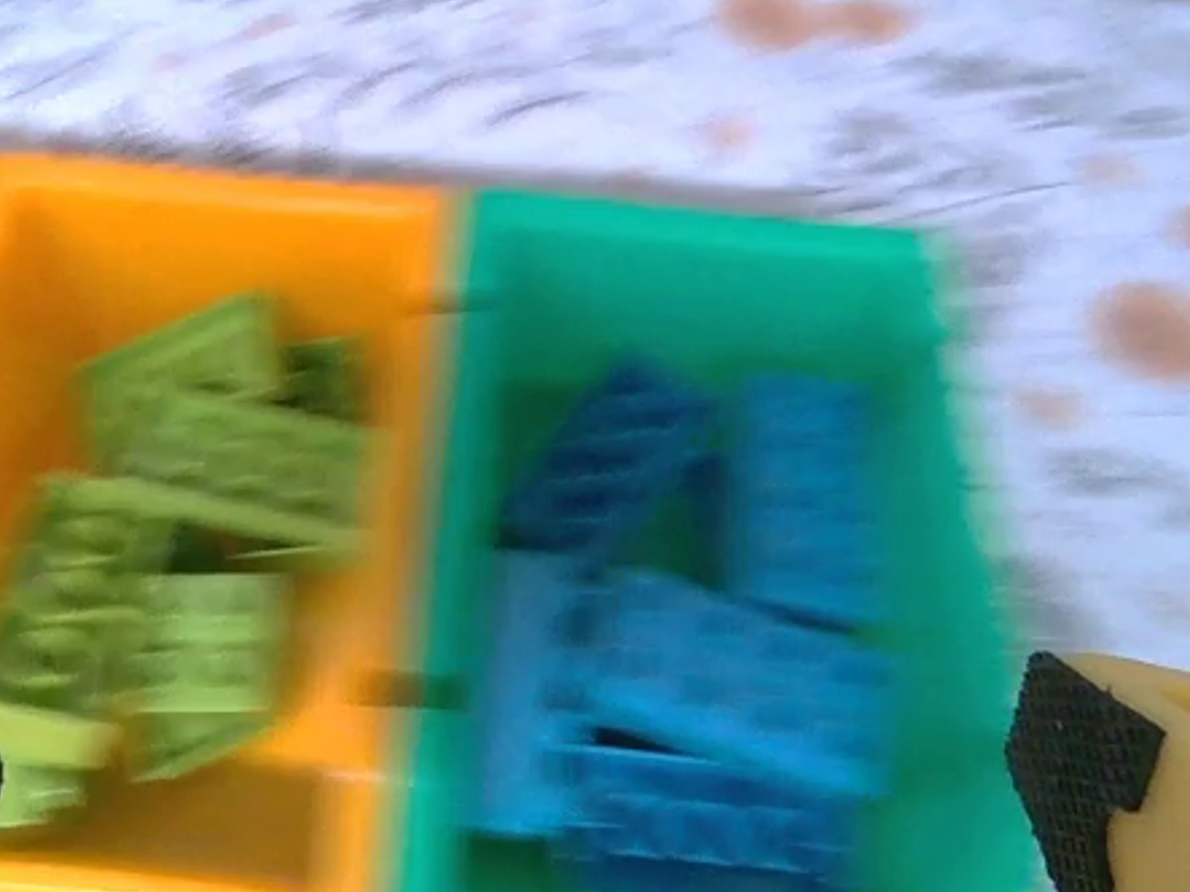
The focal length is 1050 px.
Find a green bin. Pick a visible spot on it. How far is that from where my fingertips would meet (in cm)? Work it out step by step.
Where the fingertips would meet: at (504, 713), depth ≈ 9.3 cm
Green bin: at (699, 251), depth ≈ 26.2 cm
Ahead = object depth - fingertip depth = 26.2 - 9.3 = 16.9 cm
Right of the fingertips ≈ 5.1 cm
Down from the fingertips ≈ -5.1 cm
Distance = sqrt(ahead^2 + right^2 + down^2) = sqrt(16.9^2 + 5.1^2 + (-5.1)^2) = 18.4 cm
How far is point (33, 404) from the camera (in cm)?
27.4
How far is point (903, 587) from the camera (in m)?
0.24
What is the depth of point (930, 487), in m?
0.23
